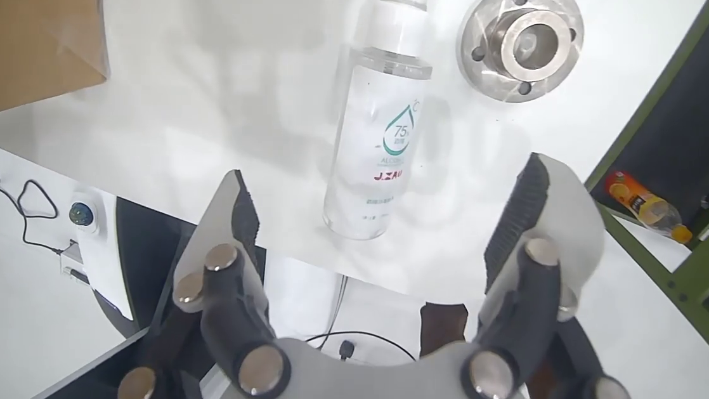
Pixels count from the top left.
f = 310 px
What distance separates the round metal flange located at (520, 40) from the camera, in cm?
Looks like 14.4cm.
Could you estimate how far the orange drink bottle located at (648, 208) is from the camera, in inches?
23.6in from the camera.
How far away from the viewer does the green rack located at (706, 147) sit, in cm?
Approximately 64.1cm.
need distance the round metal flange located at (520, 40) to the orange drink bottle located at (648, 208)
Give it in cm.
Best guess: 68.3cm.
